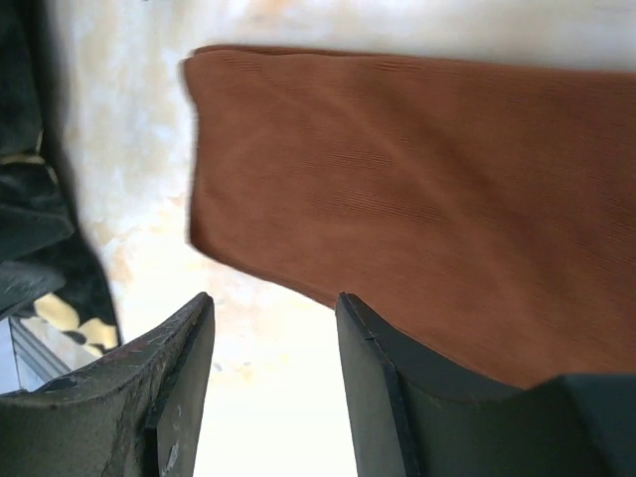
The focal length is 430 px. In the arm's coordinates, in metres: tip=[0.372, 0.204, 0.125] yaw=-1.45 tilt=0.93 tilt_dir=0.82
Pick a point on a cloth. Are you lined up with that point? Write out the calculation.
Cloth: pixel (477, 193)
Going straight down, the gripper lands at: (410, 249)
Error right in the image ~ 0.032 m
Error up in the image ~ 0.032 m
Image right, in the arm's axes = (cos(yaw), sin(yaw)) = (cos(-1.45), sin(-1.45)) = (0.121, -0.993)
Image up, in the arm's axes = (-sin(yaw), cos(yaw)) = (0.993, 0.121)
Move = error right * image right + error up * image up = 0.032 * (0.121, -0.993) + 0.032 * (0.993, 0.121) = (0.036, -0.028) m
Goal = tip + move = (0.372, 0.204) + (0.036, -0.028) = (0.408, 0.176) m
Distance to move = sqrt(0.036**2 + (-0.028)**2) = 0.046 m
Lined up (within 0.02 m)? 0.046 >= 0.02, so no
